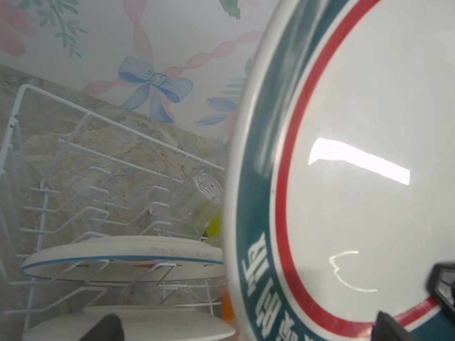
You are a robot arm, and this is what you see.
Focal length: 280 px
Which side of the plate at pixel 416,105 do I nudge, right or left, so it ends up closer to the middle of the image?

right

If the camera turned toward the dish rack at pixel 84,175 and badly overshot, from which edge of the view would the dish rack at pixel 84,175 leave, right or left?

right

Assuming x increases rightward, does the plate at pixel 416,105 have a smaller x-coordinate than the image's centre pixel?

no

